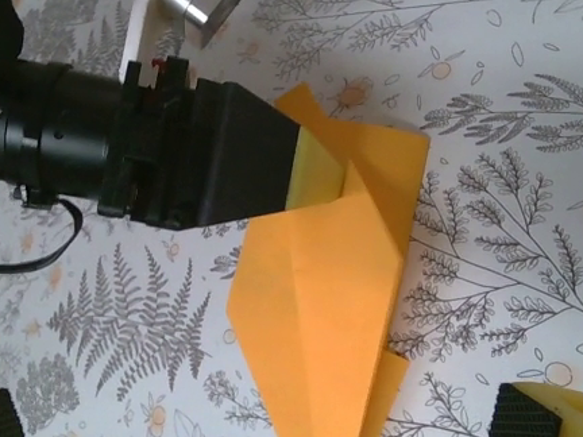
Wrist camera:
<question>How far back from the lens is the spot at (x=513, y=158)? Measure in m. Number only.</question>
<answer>0.238</answer>
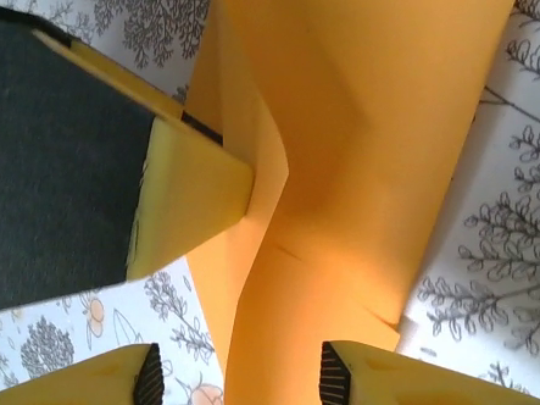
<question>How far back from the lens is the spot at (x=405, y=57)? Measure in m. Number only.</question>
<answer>0.118</answer>
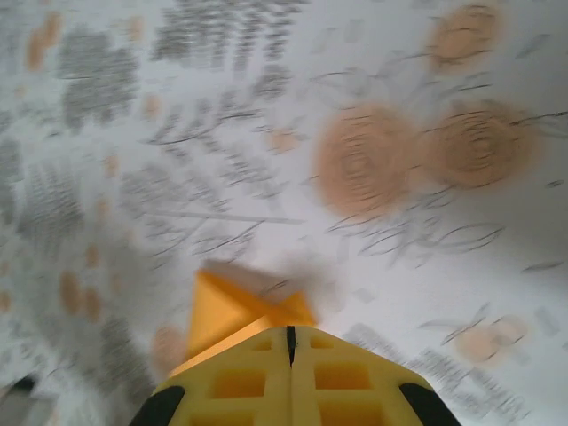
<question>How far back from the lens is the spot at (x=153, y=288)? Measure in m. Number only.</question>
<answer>0.231</answer>
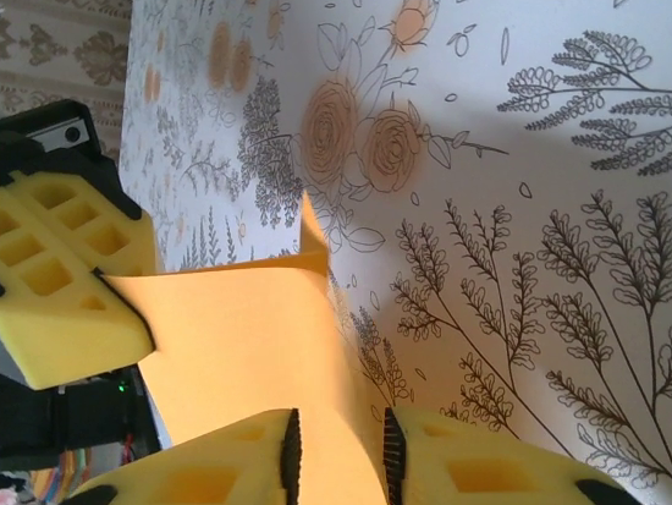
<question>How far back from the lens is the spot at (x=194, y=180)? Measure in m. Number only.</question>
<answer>0.330</answer>
